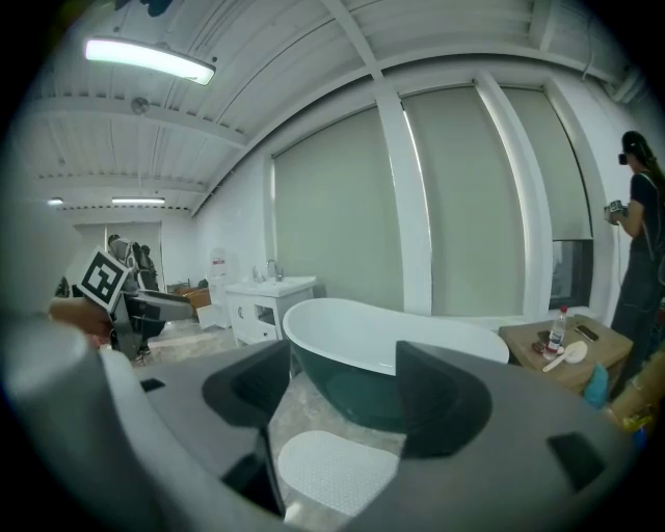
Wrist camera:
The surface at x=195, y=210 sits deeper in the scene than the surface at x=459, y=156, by 272 centimetres.
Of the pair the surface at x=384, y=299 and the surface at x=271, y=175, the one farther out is the surface at x=271, y=175.
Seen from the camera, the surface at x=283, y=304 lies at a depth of 119 centimetres.
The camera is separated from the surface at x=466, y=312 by 103 centimetres.
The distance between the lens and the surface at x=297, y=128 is 153 centimetres.
